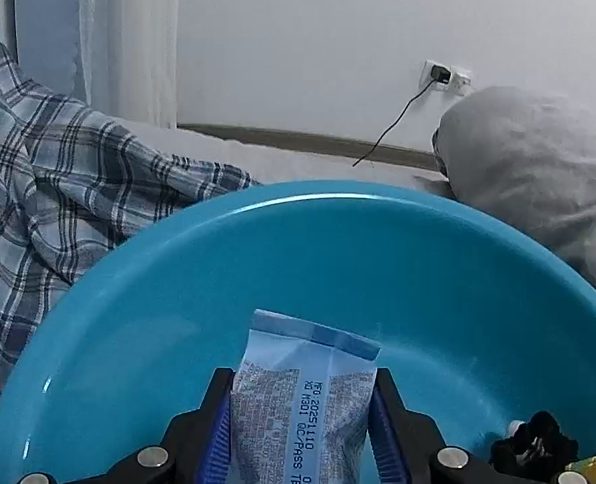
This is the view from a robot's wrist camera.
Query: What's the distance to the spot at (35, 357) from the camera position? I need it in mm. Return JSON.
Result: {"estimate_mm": 133}
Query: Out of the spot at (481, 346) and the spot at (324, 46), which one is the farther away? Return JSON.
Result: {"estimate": "spot at (324, 46)"}
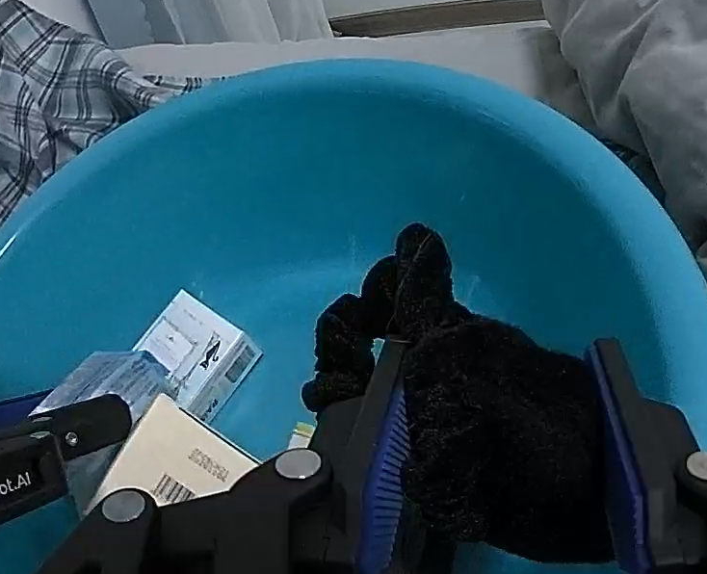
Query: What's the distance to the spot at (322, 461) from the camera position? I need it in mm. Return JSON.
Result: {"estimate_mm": 82}
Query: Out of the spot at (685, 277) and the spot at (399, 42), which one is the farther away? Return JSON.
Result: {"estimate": "spot at (399, 42)"}
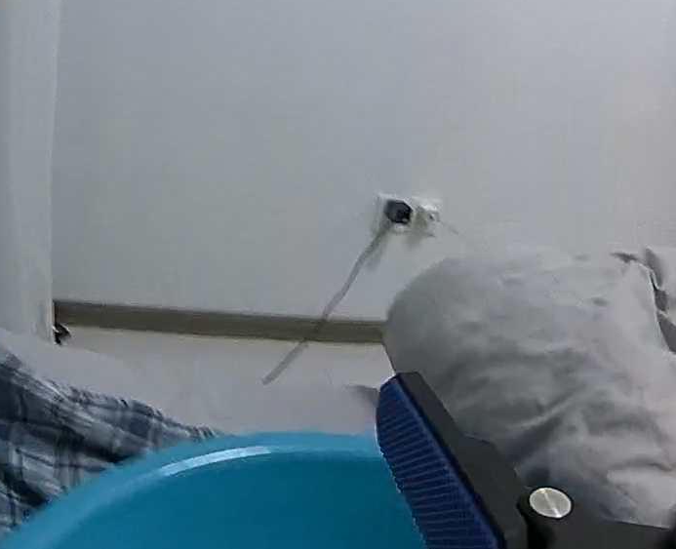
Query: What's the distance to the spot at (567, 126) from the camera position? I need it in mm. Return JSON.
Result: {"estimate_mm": 1487}
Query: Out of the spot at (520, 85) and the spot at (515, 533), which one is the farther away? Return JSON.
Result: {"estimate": "spot at (520, 85)"}
